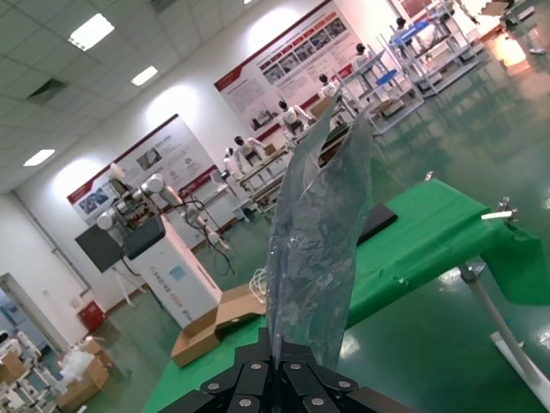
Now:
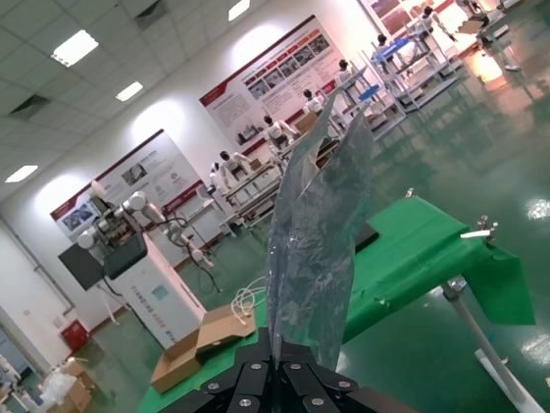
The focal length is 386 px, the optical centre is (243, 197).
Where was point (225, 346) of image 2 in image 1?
[244, 323]
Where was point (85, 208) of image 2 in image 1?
[101, 192]
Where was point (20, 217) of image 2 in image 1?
[38, 200]
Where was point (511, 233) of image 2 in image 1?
[529, 220]
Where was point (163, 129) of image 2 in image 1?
[177, 114]
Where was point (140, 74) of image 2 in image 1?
[155, 58]
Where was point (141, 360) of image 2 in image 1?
[155, 341]
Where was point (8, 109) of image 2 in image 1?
[26, 93]
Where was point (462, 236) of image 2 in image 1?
[482, 217]
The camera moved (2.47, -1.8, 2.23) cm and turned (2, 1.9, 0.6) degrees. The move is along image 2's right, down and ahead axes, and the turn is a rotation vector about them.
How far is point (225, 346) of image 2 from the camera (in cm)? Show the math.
Same point in image 1: (244, 323)
Lens distortion: small
Without the rotation = (244, 323) rotated by (-2, -1.9, -0.6) degrees = (233, 338)
Disparity in x = 233 - 225 = 8 px, too small to triangulate
Depth ~ 132.6 cm
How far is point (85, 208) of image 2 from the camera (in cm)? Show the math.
Same point in image 1: (101, 192)
Lens distortion: small
Without the rotation = (101, 192) rotated by (-2, -1.9, -0.6) degrees = (86, 207)
Disparity in x = 86 - 85 = 1 px, too small to triangulate
Depth ~ 955.8 cm
